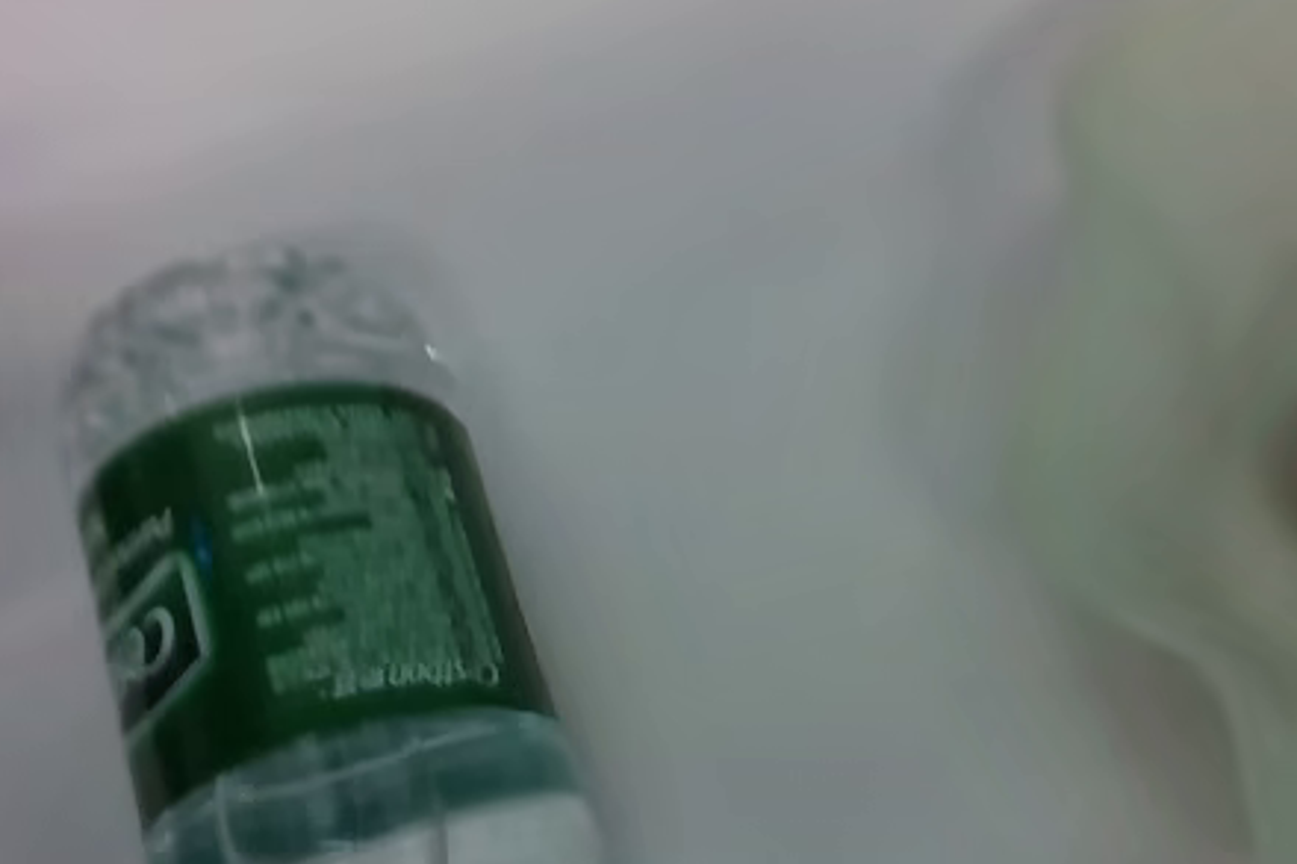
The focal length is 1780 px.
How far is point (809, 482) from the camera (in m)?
0.305
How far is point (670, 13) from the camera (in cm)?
34.6
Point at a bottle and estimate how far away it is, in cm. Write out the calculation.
Position in the image: (349, 827)
Opposite edges: (144, 843), (574, 754)
Size in the image = sqrt((574 - 144)^2 + (843 - 754)^2) = 439 px
Actual size: about 5.8 cm
Distance = focal length * actual size / size in the image = 1780 * 5.8 / 439 = 23.5 cm
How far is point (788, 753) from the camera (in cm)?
28.7
